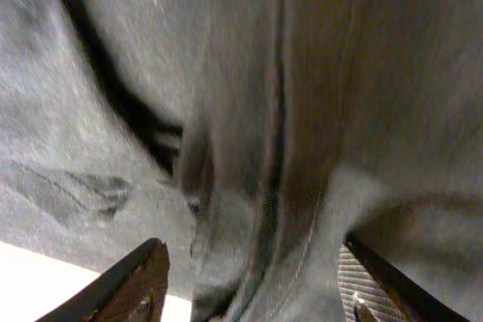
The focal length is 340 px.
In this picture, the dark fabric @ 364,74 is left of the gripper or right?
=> Right.
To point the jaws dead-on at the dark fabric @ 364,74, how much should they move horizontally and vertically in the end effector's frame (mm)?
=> 27mm to the right and 51mm up.
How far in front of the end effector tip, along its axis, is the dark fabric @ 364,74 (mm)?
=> 6mm.
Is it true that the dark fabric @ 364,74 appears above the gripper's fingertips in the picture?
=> Yes.
